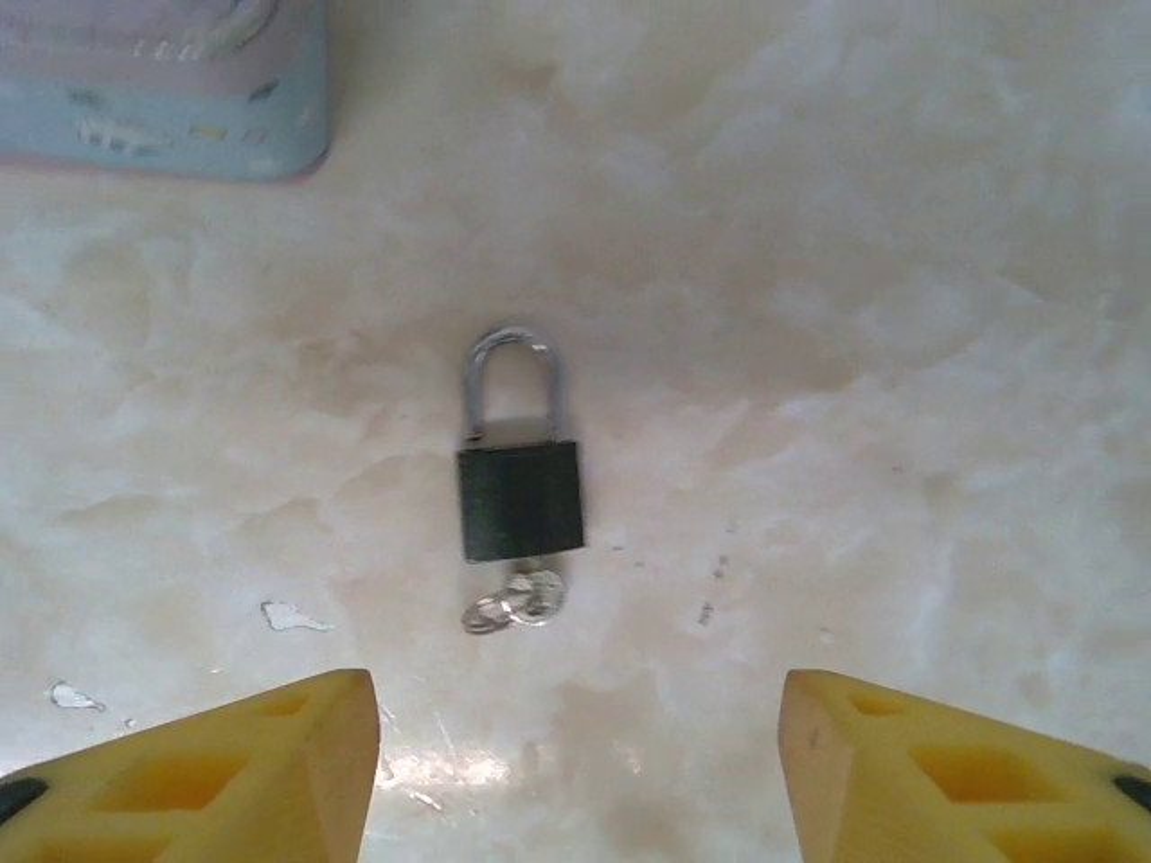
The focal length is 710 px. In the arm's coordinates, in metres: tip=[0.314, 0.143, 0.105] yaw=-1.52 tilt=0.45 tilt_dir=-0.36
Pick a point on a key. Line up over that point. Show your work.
Key: pixel (513, 599)
Spot straight below the gripper: (511, 562)
Gap right in the image ≈ 0.002 m
Gap up in the image ≈ -0.012 m
Image right, in the arm's axes = (cos(yaw), sin(yaw)) = (cos(-1.52), sin(-1.52)) = (0.051, -0.999)
Image up, in the arm's axes = (-sin(yaw), cos(yaw)) = (0.999, 0.051)
Move = gap right · image right + gap up · image up = 0.002 · (0.051, -0.999) + (-0.012) · (0.999, 0.051) = (-0.012, -0.003) m
Target = tip + move = (0.314, 0.143) + (-0.012, -0.003) = (0.302, 0.140) m
Length of the move = √((-0.012)² + (-0.003)²) = 0.012 m
Lined up before moving (within 0.02 m)? 0.012 < 0.02, so yes
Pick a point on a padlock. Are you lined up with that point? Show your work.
Padlock: pixel (520, 486)
Spot straight below the gripper: (511, 562)
Gap right in the image ≈ 0.003 m
Gap up in the image ≈ 0.020 m
Image right, in the arm's axes = (cos(yaw), sin(yaw)) = (cos(-1.52), sin(-1.52)) = (0.051, -0.999)
Image up, in the arm's axes = (-sin(yaw), cos(yaw)) = (0.999, 0.051)
Move = gap right · image right + gap up · image up = 0.003 · (0.051, -0.999) + 0.020 · (0.999, 0.051) = (0.020, -0.002) m
Target = tip + move = (0.314, 0.143) + (0.020, -0.002) = (0.334, 0.141) m
Length of the move = √(0.020² + (-0.002)²) = 0.02010 m
Lined up (within 0.02 m)? 0.02010 ≥ 0.02, so no
